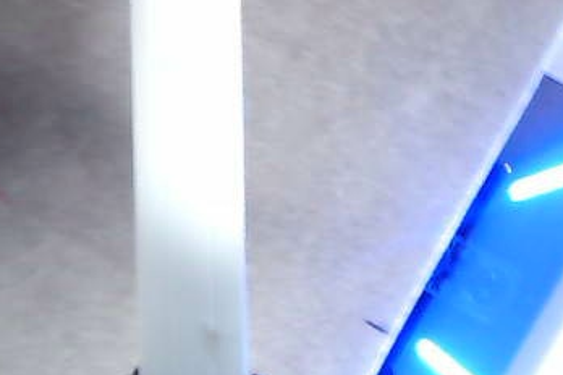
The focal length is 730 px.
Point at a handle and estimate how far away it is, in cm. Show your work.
Pixel: (190, 188)
Opposite edges: (136, 252), (243, 251)
Size in pixels = sqrt((243 - 136)^2 + (252 - 251)^2) = 107 px
Actual size: about 1.7 cm
Depth = focal length * actual size / size in pixels = 730 * 1.7 / 107 = 11.6 cm
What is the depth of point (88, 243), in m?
0.258
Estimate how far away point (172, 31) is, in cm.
11.3
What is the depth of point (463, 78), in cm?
25.4
